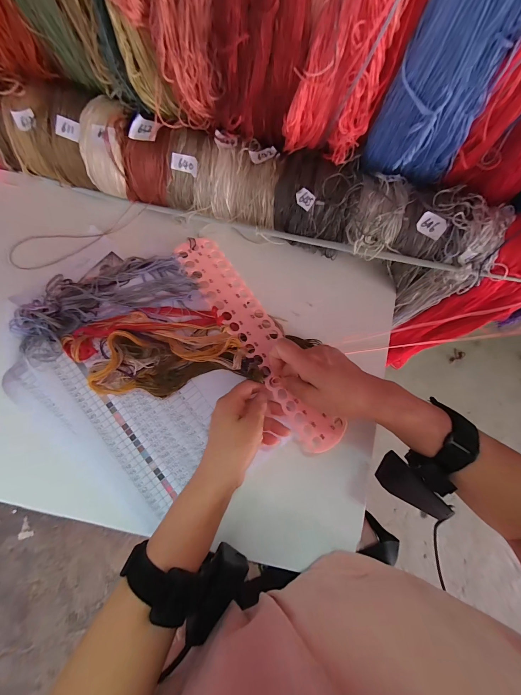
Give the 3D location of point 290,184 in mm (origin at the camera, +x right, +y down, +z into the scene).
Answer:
(30, -165, 287)

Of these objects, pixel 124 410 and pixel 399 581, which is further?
pixel 124 410

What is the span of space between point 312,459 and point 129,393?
0.23 meters

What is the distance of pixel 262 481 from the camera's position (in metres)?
0.32

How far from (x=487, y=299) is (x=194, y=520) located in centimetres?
37.4

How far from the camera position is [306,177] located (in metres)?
0.28

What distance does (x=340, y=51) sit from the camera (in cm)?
20.0

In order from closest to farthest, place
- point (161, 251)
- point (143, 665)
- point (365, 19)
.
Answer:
1. point (365, 19)
2. point (143, 665)
3. point (161, 251)

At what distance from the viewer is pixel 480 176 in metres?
0.27

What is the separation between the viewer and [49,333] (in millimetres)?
313

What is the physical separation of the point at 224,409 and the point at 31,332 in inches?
9.11

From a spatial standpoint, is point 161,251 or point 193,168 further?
point 161,251

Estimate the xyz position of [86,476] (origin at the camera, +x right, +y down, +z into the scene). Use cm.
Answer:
(-19.2, 14.2, 31.3)

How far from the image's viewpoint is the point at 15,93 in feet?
1.00

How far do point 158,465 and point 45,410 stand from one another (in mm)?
142

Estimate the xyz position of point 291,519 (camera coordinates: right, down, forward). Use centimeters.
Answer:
(3.5, 19.2, 31.6)

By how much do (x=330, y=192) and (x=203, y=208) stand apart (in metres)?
0.15

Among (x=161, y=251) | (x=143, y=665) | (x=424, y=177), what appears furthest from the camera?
(x=161, y=251)

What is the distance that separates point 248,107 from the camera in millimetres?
252

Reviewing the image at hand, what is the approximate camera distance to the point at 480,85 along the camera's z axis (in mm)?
202

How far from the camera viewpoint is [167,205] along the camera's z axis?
0.34 meters

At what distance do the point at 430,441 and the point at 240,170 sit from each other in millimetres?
318

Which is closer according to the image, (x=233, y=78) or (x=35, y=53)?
(x=233, y=78)
